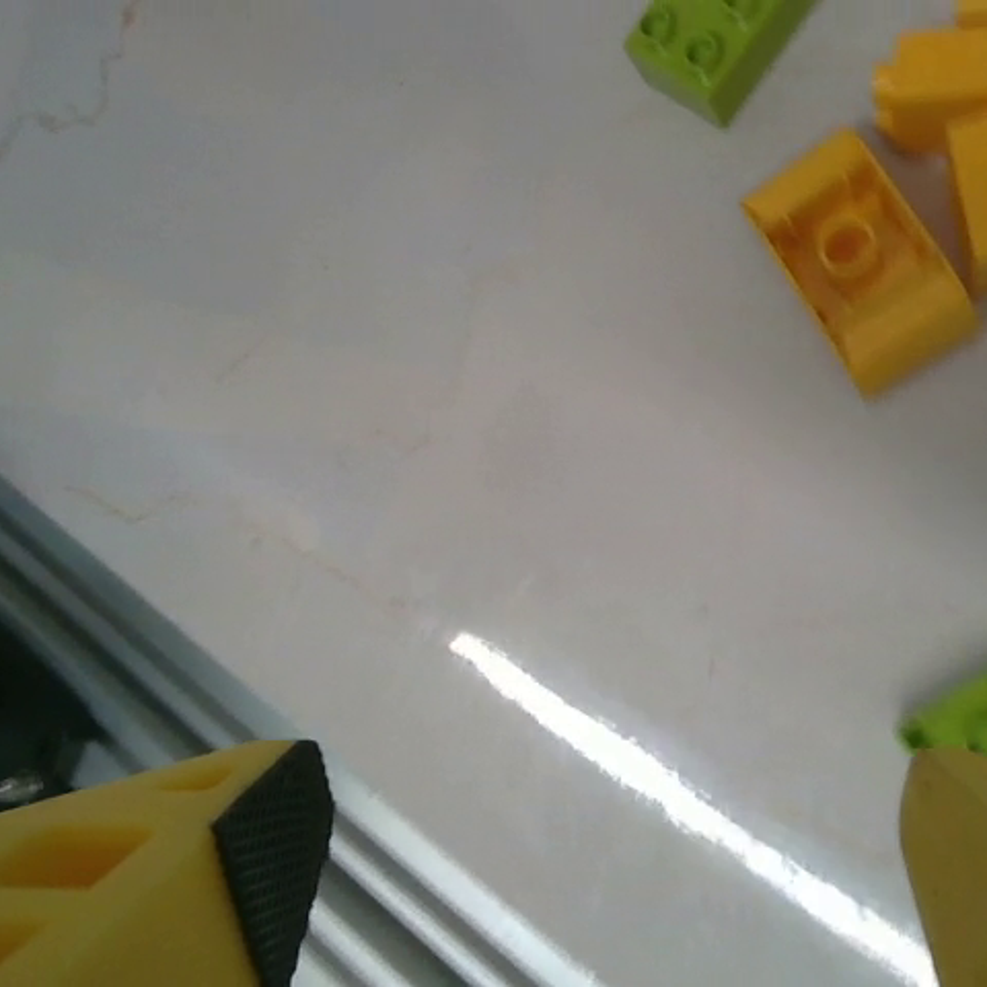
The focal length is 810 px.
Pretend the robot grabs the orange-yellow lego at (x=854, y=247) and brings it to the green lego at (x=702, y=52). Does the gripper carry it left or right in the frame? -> left
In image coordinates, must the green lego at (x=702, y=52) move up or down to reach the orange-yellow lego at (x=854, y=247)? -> down
